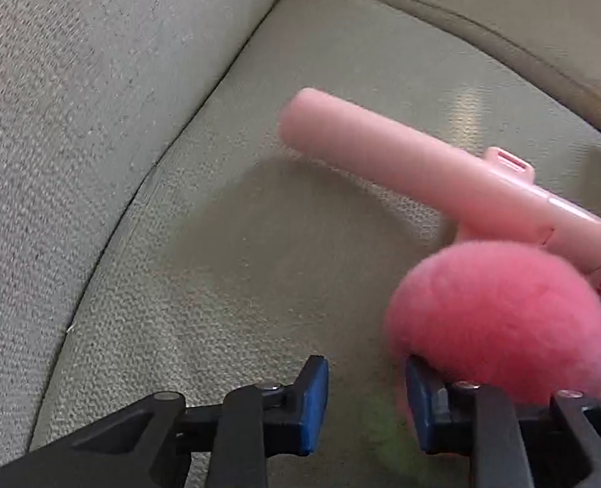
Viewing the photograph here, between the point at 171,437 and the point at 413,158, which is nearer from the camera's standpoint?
the point at 171,437

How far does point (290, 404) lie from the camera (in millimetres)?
101

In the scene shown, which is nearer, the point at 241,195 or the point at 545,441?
the point at 545,441

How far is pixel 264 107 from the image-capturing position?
244 mm

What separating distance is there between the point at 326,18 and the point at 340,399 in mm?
225

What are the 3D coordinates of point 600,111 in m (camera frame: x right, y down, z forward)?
(0.210, -0.098, 0.269)

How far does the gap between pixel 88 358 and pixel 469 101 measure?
0.801 ft

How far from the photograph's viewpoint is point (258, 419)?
0.09m

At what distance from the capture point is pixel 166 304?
0.20 m

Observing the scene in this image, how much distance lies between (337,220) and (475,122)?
105 millimetres

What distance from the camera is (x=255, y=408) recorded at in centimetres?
9.1

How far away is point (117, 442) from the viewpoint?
82 mm

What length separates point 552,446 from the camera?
0.258ft

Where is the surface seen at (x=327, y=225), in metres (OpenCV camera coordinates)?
(0.013, -0.009, 0.219)

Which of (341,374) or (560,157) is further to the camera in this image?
(560,157)

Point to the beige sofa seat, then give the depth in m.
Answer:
[257, 238], 0.215 m

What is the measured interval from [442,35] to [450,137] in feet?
0.27

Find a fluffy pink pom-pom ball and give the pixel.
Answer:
(500, 319)

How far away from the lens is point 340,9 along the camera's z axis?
274 millimetres

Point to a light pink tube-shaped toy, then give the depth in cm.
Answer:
(431,182), 20.0 cm
